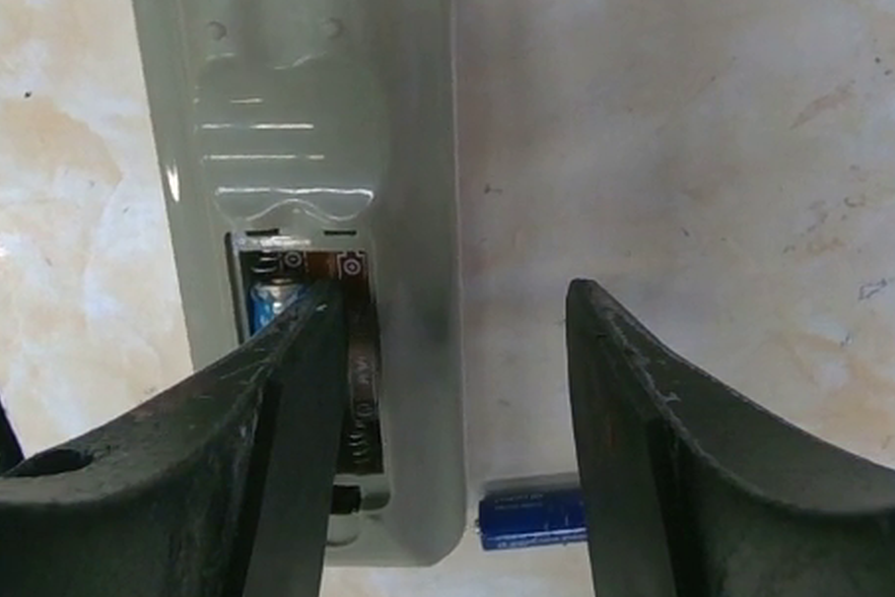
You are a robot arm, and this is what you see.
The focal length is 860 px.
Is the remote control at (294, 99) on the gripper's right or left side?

It's left for the remote control at (294, 99).

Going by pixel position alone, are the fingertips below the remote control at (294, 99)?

Yes.

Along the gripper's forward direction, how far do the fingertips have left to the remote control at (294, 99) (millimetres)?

About 12 millimetres along the axis.

